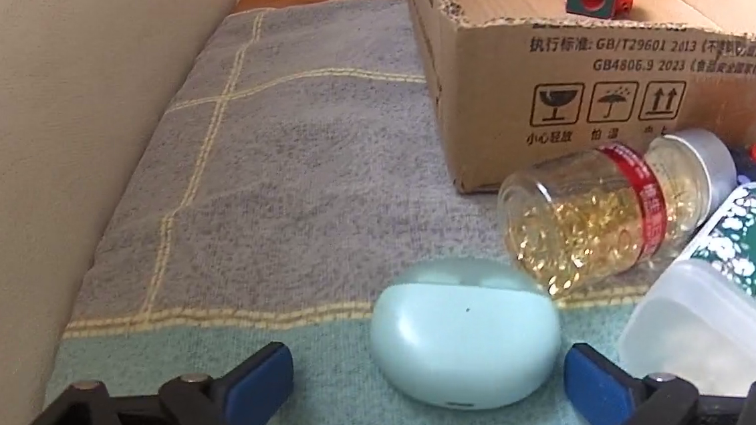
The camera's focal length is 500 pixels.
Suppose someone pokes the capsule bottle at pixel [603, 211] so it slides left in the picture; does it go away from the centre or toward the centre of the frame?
toward the centre
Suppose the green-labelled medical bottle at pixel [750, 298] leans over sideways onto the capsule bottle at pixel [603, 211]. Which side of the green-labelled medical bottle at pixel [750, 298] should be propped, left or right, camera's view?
left
